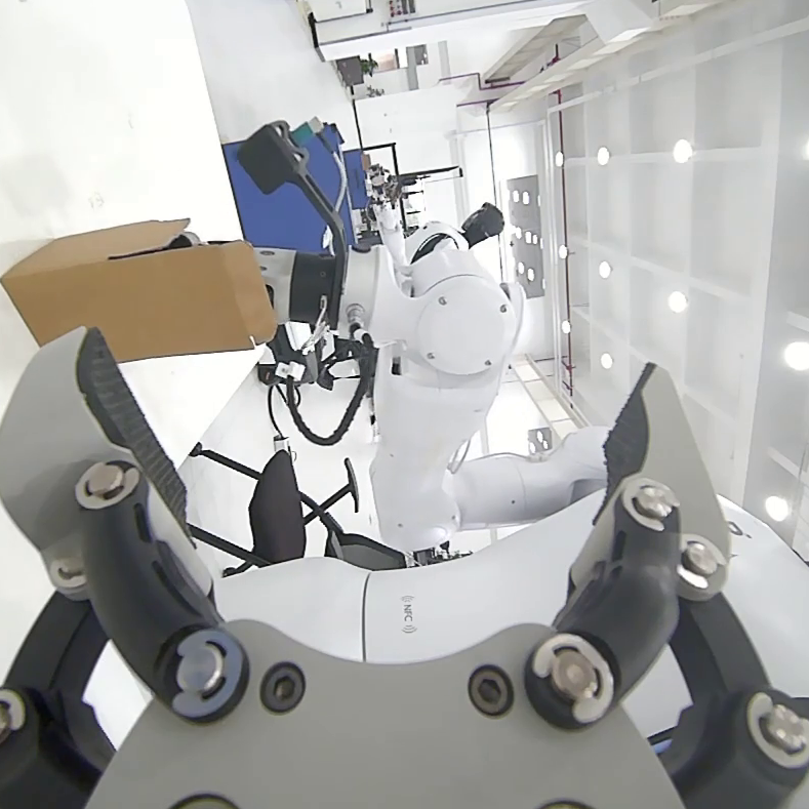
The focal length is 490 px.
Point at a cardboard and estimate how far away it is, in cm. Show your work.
Position in the image: (202, 298)
Endpoints: (14, 304), (262, 278)
Apparent span = sqrt((262 - 14)^2 + (304 - 278)^2) = 249 px
True span: about 17.5 cm
Depth = focal length * true span / apparent span = 490 * 17.5 / 249 = 34.4 cm
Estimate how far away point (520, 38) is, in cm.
678.2
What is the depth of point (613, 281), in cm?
707.6
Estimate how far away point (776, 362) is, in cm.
530.9
